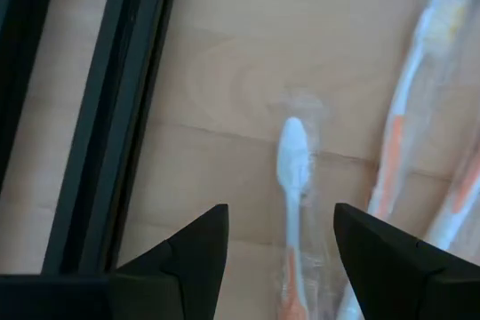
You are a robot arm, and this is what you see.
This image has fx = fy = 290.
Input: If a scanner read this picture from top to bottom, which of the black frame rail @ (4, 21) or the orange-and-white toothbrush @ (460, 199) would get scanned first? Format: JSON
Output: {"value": "the black frame rail"}
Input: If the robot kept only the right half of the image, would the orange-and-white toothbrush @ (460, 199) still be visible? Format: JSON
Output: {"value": "yes"}
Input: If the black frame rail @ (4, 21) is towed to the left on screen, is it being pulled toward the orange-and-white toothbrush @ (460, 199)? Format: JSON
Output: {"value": "no"}
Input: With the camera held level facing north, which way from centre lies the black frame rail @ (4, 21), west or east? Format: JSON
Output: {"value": "west"}
